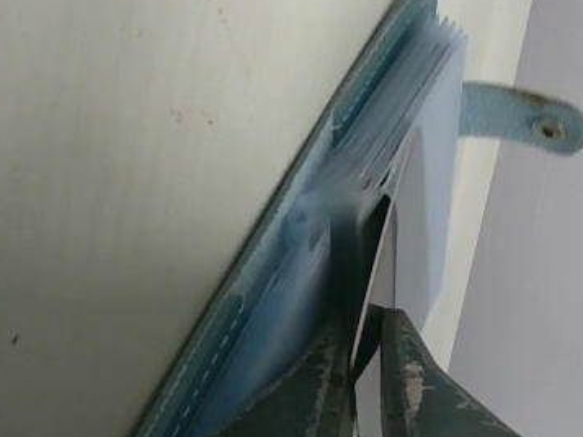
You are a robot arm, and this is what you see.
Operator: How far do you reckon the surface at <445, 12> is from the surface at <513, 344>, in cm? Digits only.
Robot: 40.6
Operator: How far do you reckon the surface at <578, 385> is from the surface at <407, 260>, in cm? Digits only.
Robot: 43.7
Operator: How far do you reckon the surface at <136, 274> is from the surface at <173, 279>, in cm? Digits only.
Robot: 1.0
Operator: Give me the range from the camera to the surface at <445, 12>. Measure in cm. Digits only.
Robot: 21.6
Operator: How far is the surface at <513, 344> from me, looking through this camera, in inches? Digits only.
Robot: 22.1
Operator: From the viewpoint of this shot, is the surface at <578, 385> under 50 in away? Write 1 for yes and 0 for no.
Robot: 1
